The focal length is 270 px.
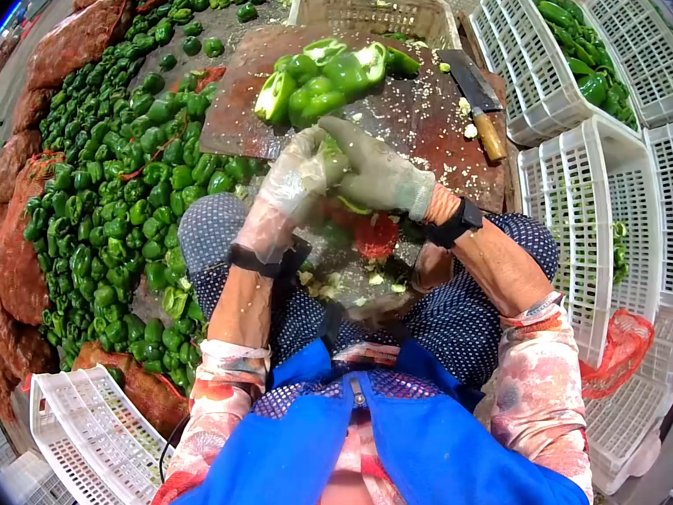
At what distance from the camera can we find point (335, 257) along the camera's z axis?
27.91 inches

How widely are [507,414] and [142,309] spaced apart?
94.2 cm

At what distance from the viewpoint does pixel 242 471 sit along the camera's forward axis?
0.496 feet

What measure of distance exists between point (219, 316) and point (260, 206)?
13.1 centimetres

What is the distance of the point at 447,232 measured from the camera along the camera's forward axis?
0.254 m

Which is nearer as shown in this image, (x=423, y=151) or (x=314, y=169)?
(x=314, y=169)

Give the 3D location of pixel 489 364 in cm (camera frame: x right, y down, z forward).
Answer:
(19.6, 14.5, 28.9)

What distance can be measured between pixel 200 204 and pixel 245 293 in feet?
0.415

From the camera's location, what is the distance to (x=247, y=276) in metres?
0.275

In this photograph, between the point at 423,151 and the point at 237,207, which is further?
the point at 423,151

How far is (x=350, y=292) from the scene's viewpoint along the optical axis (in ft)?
2.341

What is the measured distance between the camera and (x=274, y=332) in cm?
36.6

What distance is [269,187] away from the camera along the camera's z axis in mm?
263

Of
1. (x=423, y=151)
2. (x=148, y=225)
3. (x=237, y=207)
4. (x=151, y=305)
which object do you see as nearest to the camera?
(x=237, y=207)

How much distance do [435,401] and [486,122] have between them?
16.49 inches

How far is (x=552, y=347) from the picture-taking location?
186mm

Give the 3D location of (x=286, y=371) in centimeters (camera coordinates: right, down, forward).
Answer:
(-7.0, 16.2, 34.3)

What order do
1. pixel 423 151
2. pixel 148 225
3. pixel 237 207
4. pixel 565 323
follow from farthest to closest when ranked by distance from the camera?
pixel 148 225, pixel 423 151, pixel 237 207, pixel 565 323

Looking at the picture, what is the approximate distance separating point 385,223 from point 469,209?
191 millimetres

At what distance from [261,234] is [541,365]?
298 mm

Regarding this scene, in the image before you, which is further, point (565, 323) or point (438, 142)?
point (438, 142)

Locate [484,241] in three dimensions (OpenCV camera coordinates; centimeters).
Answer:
(14.5, -1.1, 24.0)

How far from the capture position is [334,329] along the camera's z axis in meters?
0.415
